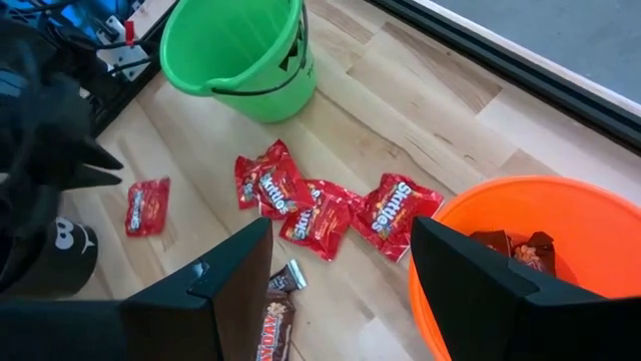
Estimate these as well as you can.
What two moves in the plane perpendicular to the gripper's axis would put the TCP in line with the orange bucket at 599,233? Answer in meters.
Right by 0.174 meters and down by 0.053 meters.
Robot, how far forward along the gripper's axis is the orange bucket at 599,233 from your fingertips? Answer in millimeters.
89 millimeters.
